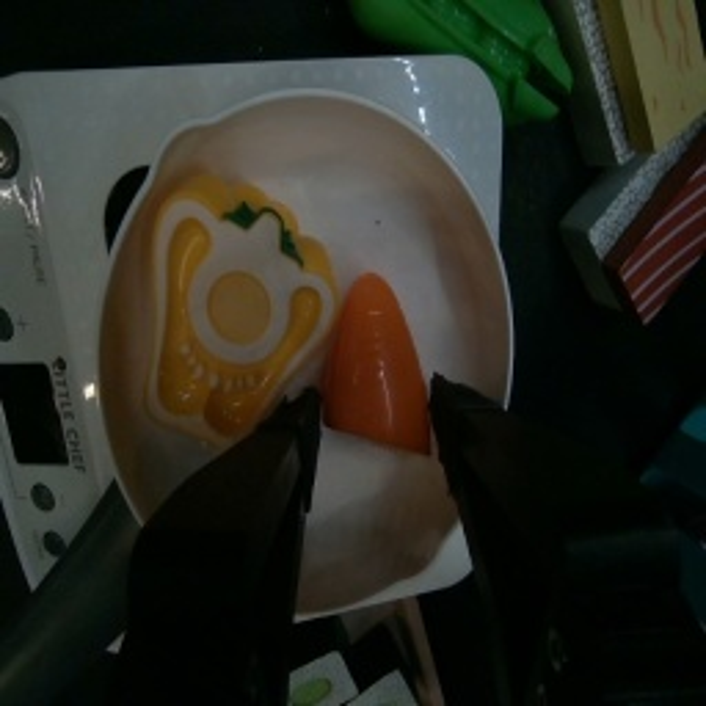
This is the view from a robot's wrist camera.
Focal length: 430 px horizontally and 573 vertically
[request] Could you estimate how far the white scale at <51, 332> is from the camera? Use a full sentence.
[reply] From the lens, the white scale at <51, 332> is about 14.2 cm away.
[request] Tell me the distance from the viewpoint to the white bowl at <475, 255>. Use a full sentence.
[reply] Looking through the camera, the white bowl at <475, 255> is about 12.2 cm away.
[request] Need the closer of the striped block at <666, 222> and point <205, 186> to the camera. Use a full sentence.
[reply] Looking at the striped block at <666, 222> and point <205, 186>, the camera sits closer to point <205, 186>.
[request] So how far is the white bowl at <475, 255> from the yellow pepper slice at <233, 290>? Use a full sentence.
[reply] The actual distance between the white bowl at <475, 255> and the yellow pepper slice at <233, 290> is close to 7.0 cm.
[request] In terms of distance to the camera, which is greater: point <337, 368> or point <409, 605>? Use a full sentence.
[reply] Given point <337, 368> and point <409, 605>, the farther one from the lens is point <409, 605>.
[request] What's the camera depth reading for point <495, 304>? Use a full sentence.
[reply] Point <495, 304> lies at roughly 12.4 cm from the camera.
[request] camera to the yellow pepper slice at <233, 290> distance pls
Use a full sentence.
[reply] The camera sees the yellow pepper slice at <233, 290> at a depth of 12.6 cm.
